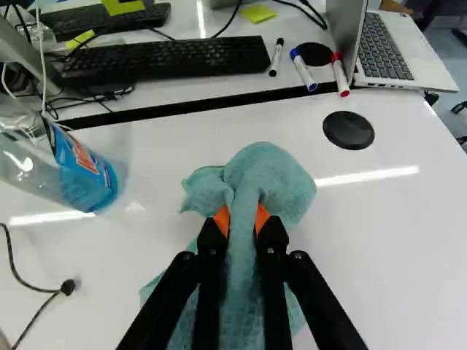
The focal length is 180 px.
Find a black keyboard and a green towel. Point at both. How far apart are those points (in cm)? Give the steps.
Black keyboard: pixel (167, 59), depth ~ 35.7 cm
Green towel: pixel (270, 176), depth ~ 16.9 cm
Gap across the image ~ 30.5 cm
Depth gap = 35.7 - 16.9 = 18.8 cm
Total distance = sqrt(gap across the image**2 + depth gap**2) = sqrt(30.5**2 + 18.8**2) = 35.8 cm
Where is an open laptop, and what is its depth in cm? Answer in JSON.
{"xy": [384, 54], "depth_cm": 37.4}
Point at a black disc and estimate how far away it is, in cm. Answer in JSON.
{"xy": [348, 129], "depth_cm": 31.4}
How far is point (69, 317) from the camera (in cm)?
20.7
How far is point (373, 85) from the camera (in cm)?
34.2
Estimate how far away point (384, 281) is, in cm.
21.9
